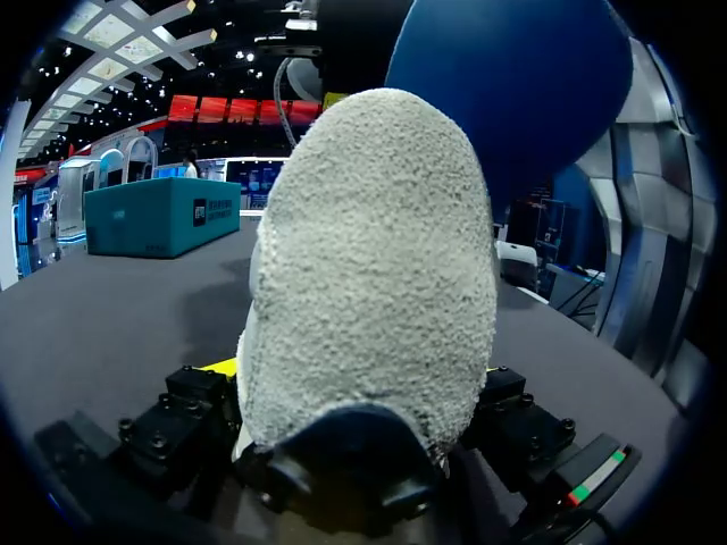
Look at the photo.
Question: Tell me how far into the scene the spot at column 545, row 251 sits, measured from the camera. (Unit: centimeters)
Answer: 174.5 cm

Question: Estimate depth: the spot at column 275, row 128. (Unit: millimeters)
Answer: 4334 mm

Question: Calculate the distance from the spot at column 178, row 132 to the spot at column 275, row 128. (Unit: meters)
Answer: 2.346 m

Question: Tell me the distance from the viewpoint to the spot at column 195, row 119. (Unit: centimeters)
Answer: 362.6 cm

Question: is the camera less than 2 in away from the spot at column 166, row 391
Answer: No

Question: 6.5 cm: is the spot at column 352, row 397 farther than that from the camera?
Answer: No

